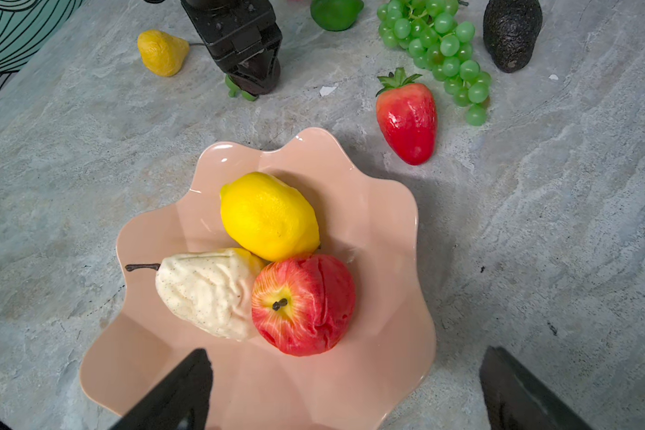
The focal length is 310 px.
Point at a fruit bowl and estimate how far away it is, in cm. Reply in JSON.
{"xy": [297, 411], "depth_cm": 21.8}
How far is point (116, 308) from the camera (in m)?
0.30
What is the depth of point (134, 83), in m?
0.45
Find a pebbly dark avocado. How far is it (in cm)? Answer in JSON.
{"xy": [512, 17], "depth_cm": 30.7}
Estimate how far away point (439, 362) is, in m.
0.23
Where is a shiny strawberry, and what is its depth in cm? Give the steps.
Pixel: (404, 104)
Edge pixels: (377, 120), (436, 112)
Span in pixels = sqrt((436 - 377)^2 + (120 - 112)^2) = 60 px
Actual span: about 5.4 cm
Distance from the camera = focal length * actual span / span in pixels = 310 * 5.4 / 60 = 27.9 cm
